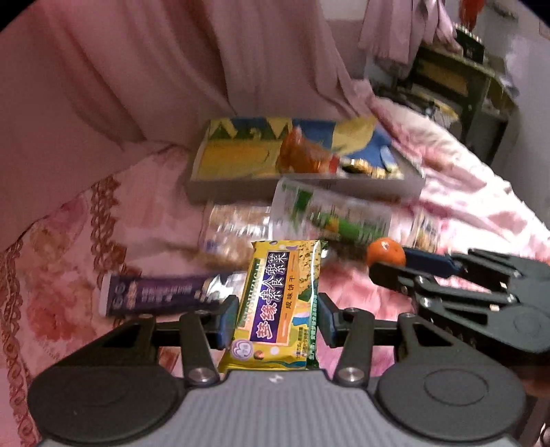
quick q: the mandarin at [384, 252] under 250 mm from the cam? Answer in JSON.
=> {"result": true}
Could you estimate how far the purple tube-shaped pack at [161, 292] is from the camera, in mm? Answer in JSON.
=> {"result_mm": 221}
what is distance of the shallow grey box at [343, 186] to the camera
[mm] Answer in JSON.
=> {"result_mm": 331}
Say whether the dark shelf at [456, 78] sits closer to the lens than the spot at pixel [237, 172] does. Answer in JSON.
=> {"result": false}
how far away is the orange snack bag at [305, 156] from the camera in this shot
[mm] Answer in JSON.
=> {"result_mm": 354}
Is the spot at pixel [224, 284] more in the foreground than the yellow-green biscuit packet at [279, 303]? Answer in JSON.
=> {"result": false}
